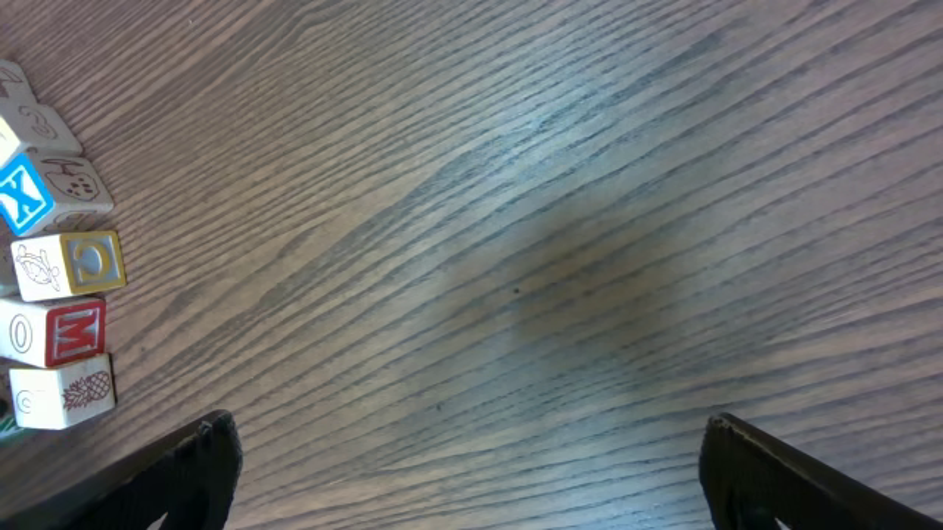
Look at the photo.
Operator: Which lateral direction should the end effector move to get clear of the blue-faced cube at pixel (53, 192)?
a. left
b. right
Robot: b
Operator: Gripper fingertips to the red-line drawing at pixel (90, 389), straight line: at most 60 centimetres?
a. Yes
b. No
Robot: a
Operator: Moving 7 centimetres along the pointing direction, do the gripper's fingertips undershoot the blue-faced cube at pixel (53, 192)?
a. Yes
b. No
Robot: a
